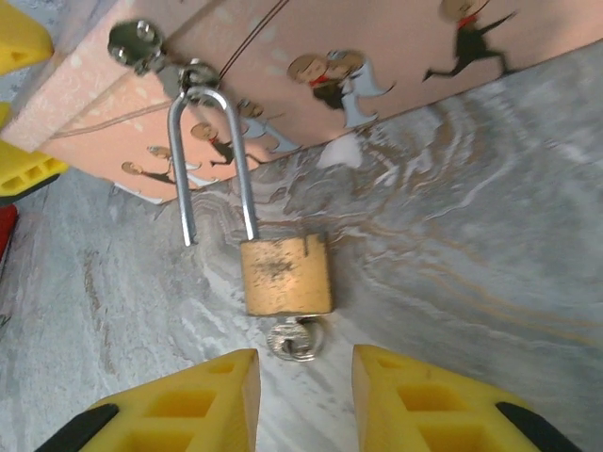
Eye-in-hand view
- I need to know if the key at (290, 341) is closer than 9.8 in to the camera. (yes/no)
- yes
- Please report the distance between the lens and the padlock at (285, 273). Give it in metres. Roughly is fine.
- 0.12 m
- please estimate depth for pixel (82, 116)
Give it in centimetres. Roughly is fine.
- 15 cm
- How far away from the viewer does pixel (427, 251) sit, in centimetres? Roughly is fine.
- 11 cm
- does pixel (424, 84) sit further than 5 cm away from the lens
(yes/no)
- yes
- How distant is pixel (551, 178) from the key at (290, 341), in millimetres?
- 92 mm
